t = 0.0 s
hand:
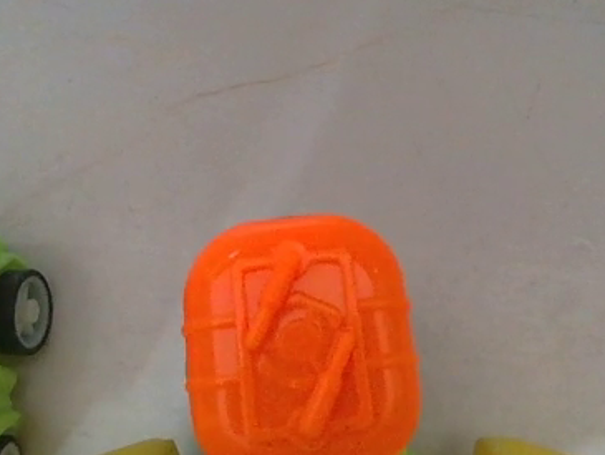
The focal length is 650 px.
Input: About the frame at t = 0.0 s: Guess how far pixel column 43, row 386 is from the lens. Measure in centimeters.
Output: 10.2 centimeters.
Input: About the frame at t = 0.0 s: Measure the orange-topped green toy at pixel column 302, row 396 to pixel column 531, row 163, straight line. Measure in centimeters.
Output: 6.4 centimeters.
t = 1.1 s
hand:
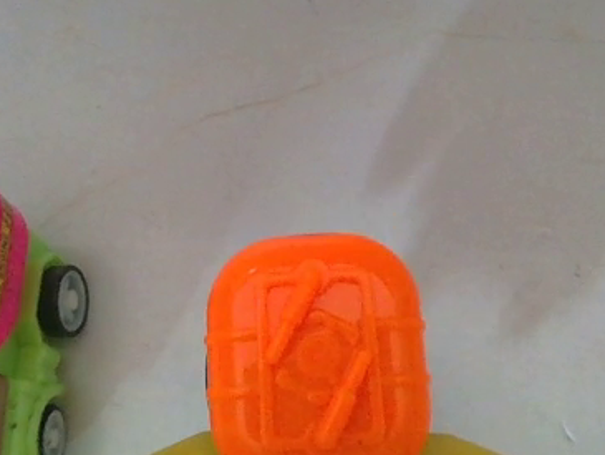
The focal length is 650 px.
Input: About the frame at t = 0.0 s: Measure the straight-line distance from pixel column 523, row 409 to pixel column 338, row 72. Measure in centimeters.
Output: 6.3 centimeters.
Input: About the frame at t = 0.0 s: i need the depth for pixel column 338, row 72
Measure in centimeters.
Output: 11.4 centimeters.
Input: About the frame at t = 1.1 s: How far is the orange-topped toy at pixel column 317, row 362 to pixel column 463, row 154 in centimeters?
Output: 7.0 centimeters.
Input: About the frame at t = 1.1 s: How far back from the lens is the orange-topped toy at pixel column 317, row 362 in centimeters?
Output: 7.1 centimeters.
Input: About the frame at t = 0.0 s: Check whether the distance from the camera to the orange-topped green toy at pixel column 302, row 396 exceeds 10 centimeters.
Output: Nope.
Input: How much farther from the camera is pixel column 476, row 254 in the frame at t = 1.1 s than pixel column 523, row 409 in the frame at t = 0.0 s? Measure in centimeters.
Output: 2.2 centimeters.
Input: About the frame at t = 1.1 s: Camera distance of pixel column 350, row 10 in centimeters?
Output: 13.8 centimeters.
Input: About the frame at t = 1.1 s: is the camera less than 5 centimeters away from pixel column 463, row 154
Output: Nope.
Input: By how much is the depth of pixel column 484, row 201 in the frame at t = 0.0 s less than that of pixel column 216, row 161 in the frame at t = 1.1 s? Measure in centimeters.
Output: 2.2 centimeters.
